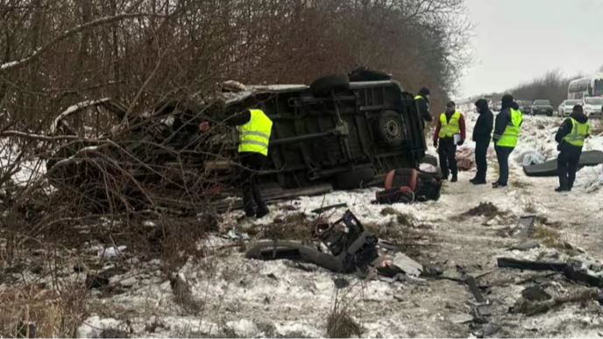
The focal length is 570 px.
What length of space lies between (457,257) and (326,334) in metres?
2.64

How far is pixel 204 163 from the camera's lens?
6492 millimetres

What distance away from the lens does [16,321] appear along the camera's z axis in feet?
10.1

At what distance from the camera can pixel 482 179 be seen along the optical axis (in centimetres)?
1135

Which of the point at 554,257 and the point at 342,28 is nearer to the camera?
the point at 554,257

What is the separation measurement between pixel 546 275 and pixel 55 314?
13.1 ft

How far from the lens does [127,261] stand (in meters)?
5.20

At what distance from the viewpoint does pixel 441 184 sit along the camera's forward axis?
9.88 meters

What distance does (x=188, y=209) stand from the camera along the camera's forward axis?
5.68 m

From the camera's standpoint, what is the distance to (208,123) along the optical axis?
258 inches

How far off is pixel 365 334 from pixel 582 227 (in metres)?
4.80

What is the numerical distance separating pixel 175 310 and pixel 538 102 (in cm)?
4686

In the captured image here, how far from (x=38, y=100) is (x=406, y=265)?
159 inches

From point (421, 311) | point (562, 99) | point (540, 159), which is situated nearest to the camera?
point (421, 311)

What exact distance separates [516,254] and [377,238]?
1.50m

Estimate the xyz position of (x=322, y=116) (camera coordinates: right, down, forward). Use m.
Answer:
(0.36, -0.88, 9.54)

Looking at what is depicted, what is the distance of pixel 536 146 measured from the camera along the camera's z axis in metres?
19.2

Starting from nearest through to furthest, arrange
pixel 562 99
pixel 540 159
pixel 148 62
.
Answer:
pixel 148 62 < pixel 540 159 < pixel 562 99

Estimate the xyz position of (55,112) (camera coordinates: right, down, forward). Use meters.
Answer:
(-2.62, -0.61, 6.08)

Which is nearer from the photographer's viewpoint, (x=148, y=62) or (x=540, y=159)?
(x=148, y=62)

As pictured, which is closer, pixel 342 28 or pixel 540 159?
pixel 540 159

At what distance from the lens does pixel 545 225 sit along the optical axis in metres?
7.45

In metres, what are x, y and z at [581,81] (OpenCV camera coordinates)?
(19.65, -6.15, 40.00)
